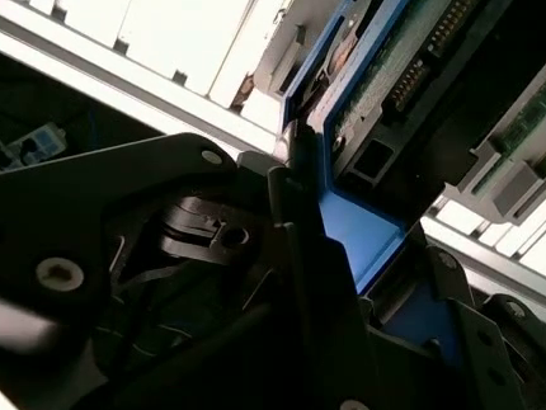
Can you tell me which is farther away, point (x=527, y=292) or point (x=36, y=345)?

point (x=527, y=292)

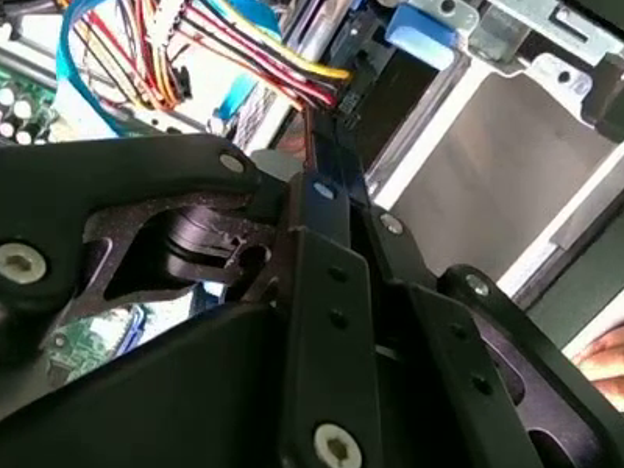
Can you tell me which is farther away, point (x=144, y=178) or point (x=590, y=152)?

point (x=590, y=152)

